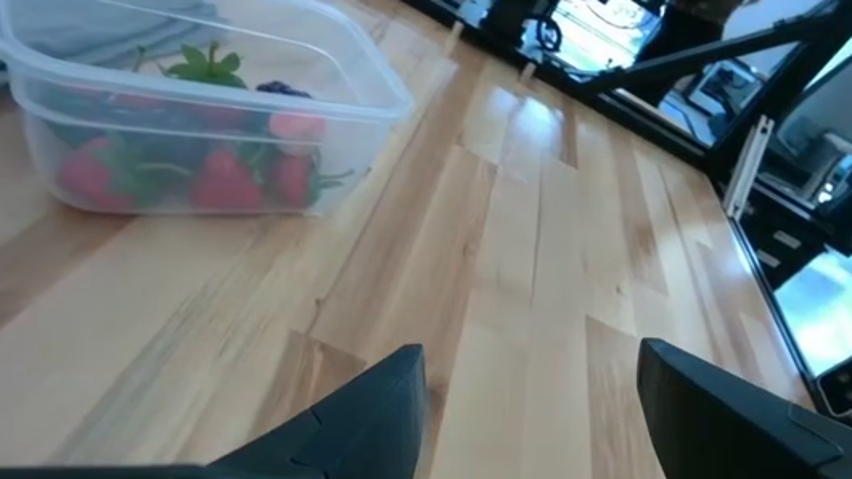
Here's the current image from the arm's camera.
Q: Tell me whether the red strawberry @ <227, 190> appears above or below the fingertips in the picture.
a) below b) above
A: b)
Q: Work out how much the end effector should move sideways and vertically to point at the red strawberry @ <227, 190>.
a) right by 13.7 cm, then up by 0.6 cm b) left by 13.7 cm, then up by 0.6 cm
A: b)
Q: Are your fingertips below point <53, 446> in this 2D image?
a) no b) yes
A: a)
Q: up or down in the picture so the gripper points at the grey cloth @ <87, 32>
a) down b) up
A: b)
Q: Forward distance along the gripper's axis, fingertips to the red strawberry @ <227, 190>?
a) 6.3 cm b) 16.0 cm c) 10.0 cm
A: b)
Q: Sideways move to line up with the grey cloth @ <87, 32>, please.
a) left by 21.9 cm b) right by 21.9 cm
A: a)
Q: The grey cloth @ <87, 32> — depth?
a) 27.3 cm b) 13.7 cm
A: a)
